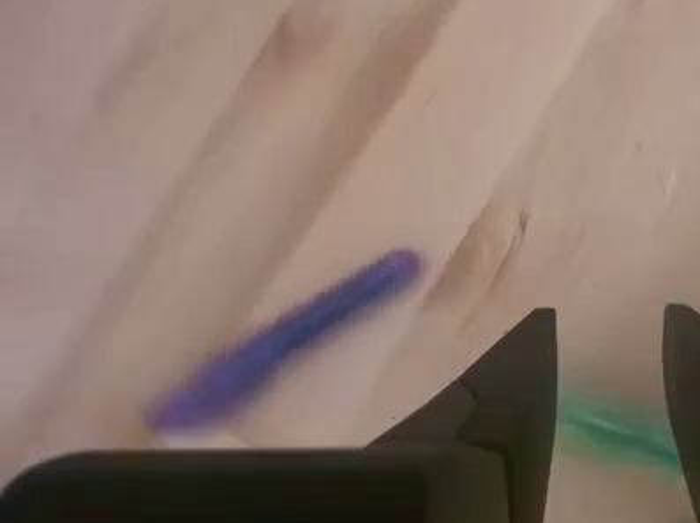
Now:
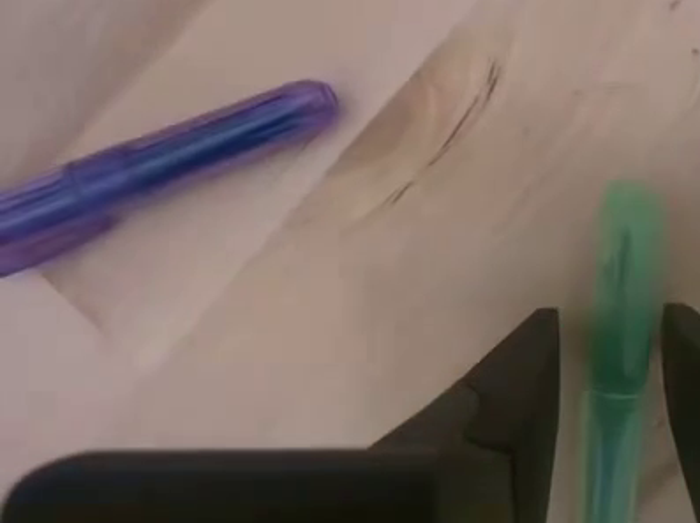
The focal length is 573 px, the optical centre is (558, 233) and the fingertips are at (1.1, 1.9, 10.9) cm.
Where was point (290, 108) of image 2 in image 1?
[387, 271]
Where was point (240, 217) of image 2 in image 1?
[361, 355]
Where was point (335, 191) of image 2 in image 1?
[428, 320]
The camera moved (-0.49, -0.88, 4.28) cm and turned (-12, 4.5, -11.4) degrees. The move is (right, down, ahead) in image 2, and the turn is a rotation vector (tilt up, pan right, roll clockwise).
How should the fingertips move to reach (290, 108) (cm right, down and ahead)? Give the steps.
In image 1: (387, 271)
Lens distortion: small
Without the rotation = (387, 271) rotated by (12, -4.5, 11.4) degrees = (342, 110)
Disparity in x = 342 - 290 = 52 px
Pixels from centre = 342 - 558 = -216 px
Depth = (focal length * move right - pixels from centre * move ahead) / disparity = (573 * (-0.49) - (-216) * 4.28) / 52 = (-280.77 - (-924.48)) / 52 = 643.71 / 52 = 12.4 cm
Right of the camera = (x - centre x) * depth / focal length = (290 - 558) * 12.4 / 573 = -5.8 cm
Down from the camera = (y - centre y) * depth / focal length = (108 - 233) * 12.4 / 573 = -2.7 cm
From the fingertips = (right, down, depth) - fingertips = (-5.8, -2.7, 12.4) - (1.1, 1.9, 10.9) = (-6.9, -4.6, 1.5) cm
Between the fingers? no
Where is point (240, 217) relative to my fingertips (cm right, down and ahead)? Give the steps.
In image 1: (361, 355)
Lens distortion: small
Without the rotation = (361, 355) rotated by (12, -4.5, 11.4) degrees = (304, 190)
Disparity in x = 304 - 240 = 64 px
Pixels from centre = 304 - 558 = -254 px
Depth = (focal length * move right - pixels from centre * move ahead) / disparity = (573 * (-0.49) - (-254) * 4.28) / 64 = (-280.77 - (-1087.12)) / 64 = 806.35 / 64 = 12.6 cm
Right of the camera = (x - centre x) * depth / focal length = (240 - 558) * 12.6 / 573 = -7.0 cm
Down from the camera = (y - centre y) * depth / focal length = (217 - 233) * 12.6 / 573 = -0.4 cm
From the fingertips = (right, down, depth) - fingertips = (-7.0, -0.4, 12.6) - (1.1, 1.9, 10.9) = (-8.1, -2.3, 1.7) cm
Between the fingers? no
